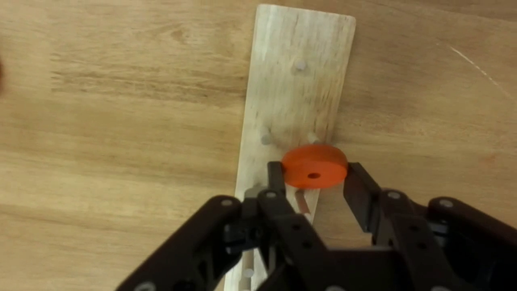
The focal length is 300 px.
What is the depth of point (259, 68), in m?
0.174
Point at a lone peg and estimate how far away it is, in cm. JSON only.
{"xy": [299, 65], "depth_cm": 17.5}
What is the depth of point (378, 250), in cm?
9.5
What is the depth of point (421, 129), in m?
0.192
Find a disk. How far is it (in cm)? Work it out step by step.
Location: (314, 159)
Opposite edges: (283, 166), (347, 166)
Apparent size = 347 − 283 = 64 px
Real size ≈ 3.4 cm
Distance = focal length × real size ÷ apparent size = 300 × 3.4 ÷ 64 = 15.9 cm
